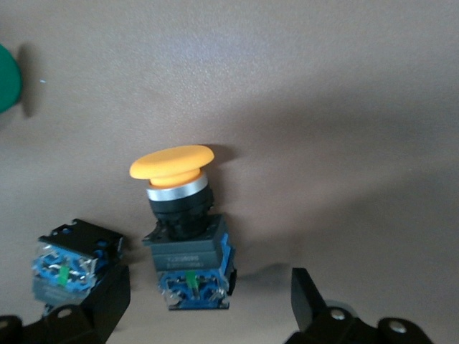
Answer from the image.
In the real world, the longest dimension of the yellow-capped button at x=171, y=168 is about 35 mm.
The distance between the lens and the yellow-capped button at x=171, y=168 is 113 mm.
